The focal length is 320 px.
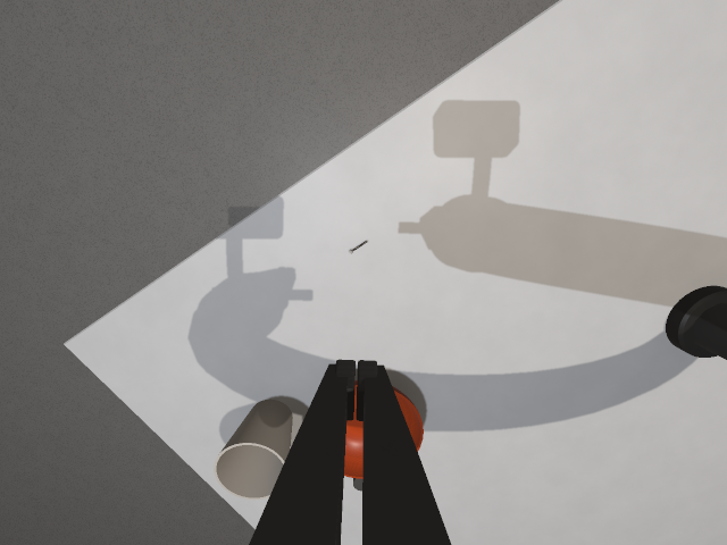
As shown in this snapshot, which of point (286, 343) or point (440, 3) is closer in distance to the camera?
point (286, 343)

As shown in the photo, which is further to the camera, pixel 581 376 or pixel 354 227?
pixel 581 376

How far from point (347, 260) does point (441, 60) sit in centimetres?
98.0

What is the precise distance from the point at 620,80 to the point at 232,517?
2161 millimetres

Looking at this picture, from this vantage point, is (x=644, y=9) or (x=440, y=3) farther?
(x=440, y=3)

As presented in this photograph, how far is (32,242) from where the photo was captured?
1213mm

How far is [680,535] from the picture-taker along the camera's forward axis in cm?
51.8

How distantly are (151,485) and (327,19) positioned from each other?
2.13m

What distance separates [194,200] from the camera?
1.17 metres

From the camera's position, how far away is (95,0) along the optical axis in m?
0.99

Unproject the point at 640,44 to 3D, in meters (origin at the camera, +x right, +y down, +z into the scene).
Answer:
(0.273, -0.224, 0.316)

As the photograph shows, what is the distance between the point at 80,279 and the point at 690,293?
1.74m

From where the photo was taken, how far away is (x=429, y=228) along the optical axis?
14.55 inches

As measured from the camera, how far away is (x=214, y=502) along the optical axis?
1.61m

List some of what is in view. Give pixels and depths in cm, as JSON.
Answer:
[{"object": "cup", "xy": [252, 461], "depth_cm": 41.2}]

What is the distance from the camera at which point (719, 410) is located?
44.6 cm

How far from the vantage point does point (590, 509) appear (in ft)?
1.64

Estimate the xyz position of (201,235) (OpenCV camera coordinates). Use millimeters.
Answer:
(-609, -139, 1207)
